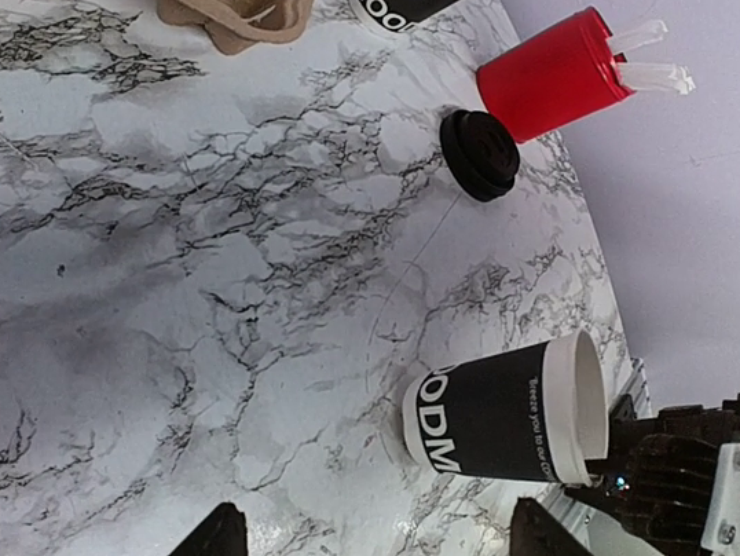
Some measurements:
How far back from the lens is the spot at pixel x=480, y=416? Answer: Estimated at 22.6 centimetres.
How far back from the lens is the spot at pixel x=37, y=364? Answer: Estimated at 15.7 centimetres.
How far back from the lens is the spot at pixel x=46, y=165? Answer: Estimated at 17.6 centimetres.
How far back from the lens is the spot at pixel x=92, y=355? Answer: Estimated at 17.5 centimetres.
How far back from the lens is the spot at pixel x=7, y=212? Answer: Estimated at 16.0 centimetres.
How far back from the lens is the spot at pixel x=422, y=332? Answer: Estimated at 31.8 centimetres.
